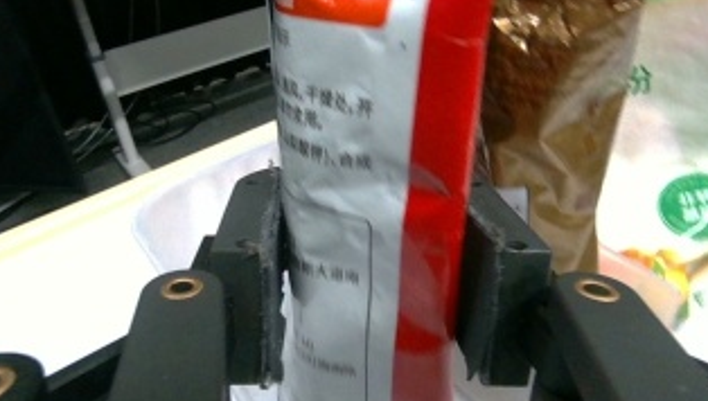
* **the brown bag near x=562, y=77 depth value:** 0.106 m
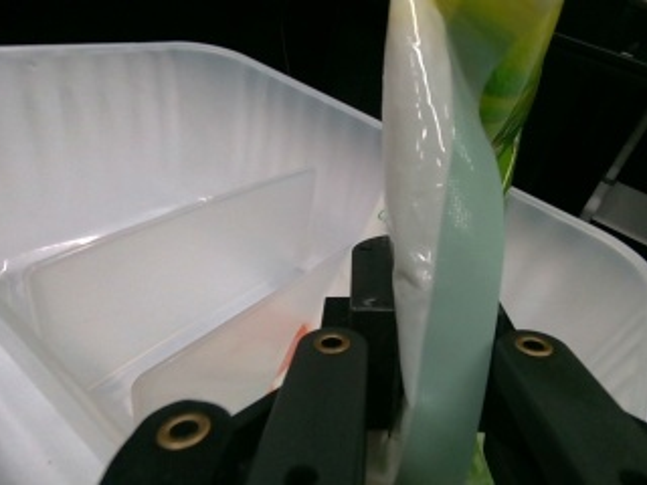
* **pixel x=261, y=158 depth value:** 0.245 m
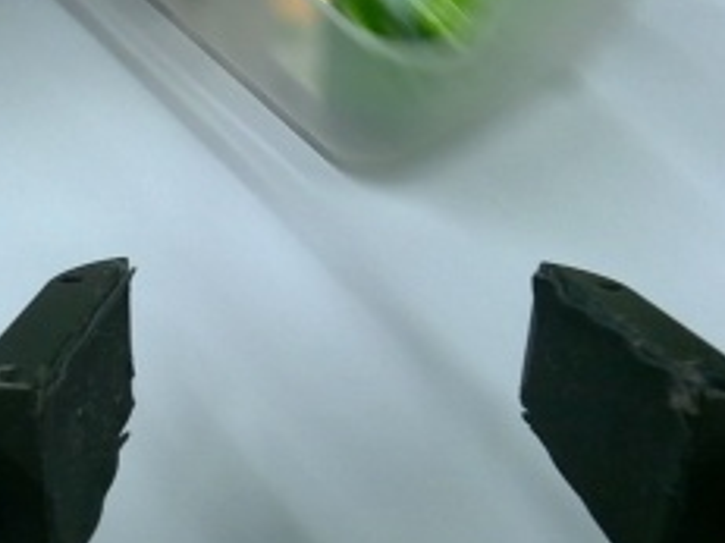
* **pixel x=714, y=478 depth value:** 0.076 m
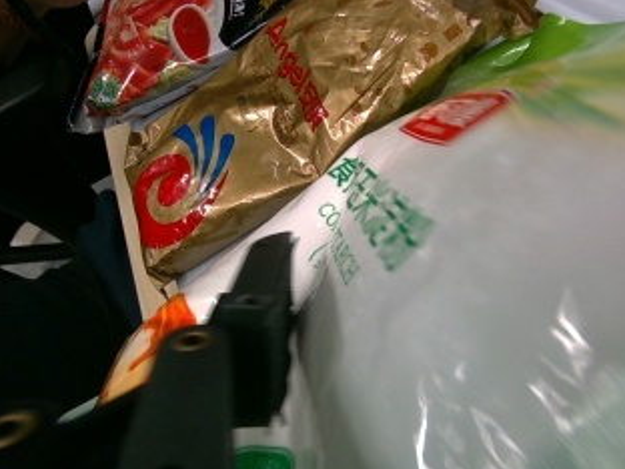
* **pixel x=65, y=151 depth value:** 0.431 m
